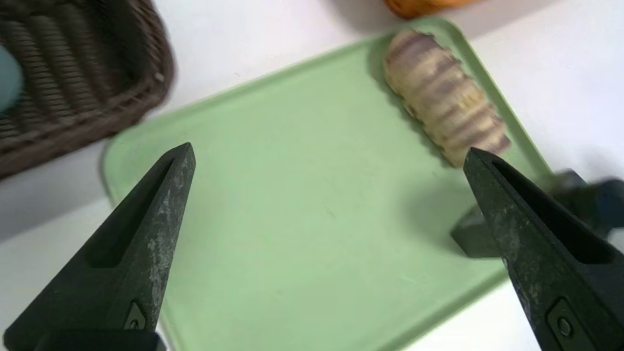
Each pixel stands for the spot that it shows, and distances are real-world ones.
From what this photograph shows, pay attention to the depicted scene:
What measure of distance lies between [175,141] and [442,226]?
10.23 inches

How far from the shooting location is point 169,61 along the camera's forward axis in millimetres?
237

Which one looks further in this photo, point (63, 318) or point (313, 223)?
point (313, 223)

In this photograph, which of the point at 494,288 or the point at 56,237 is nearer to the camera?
the point at 56,237

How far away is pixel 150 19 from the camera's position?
0.782 ft

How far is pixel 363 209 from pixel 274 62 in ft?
0.557

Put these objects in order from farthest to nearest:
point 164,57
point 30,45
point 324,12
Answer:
point 324,12
point 30,45
point 164,57

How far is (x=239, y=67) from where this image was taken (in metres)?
0.353

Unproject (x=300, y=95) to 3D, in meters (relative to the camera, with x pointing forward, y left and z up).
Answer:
(0.356, 0.011, 0.079)

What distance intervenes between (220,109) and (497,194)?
28.0 cm

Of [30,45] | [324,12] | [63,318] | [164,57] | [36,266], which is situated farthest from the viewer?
[324,12]

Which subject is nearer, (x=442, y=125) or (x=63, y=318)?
(x=63, y=318)

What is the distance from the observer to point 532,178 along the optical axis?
377 mm

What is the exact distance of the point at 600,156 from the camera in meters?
0.401

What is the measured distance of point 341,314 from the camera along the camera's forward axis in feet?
1.024

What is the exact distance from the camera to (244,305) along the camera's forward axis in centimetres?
30.1

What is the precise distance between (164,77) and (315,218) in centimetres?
17.2

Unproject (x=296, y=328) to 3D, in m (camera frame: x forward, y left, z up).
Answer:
(0.303, 0.013, -0.127)

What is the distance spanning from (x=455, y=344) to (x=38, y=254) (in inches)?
14.09

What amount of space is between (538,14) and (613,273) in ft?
1.552

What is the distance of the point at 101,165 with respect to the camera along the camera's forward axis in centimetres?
31.0

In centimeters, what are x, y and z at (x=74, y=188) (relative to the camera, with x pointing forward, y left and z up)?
(30.1, 20.3, -1.1)

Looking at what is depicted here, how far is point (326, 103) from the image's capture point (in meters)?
0.358
